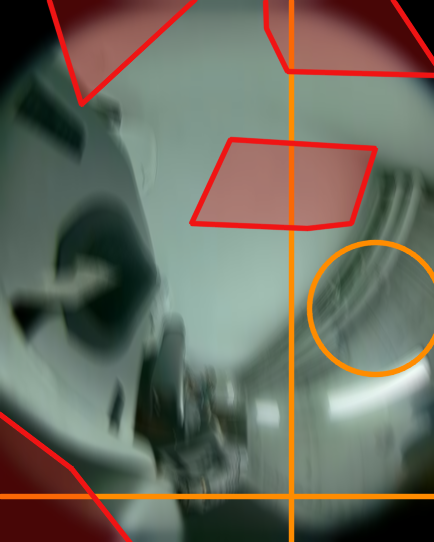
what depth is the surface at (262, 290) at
131.0 centimeters

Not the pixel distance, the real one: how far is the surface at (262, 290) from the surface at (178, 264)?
91.0 centimeters

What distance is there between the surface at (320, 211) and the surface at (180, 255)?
127.9 centimeters

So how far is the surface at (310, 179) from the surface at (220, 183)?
68.0 centimeters

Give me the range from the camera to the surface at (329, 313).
107.3 centimeters

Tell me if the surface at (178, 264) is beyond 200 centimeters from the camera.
No

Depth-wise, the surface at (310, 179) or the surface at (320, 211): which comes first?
The surface at (310, 179)

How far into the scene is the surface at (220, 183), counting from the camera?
79.2 centimeters

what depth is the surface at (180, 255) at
113.5 centimeters

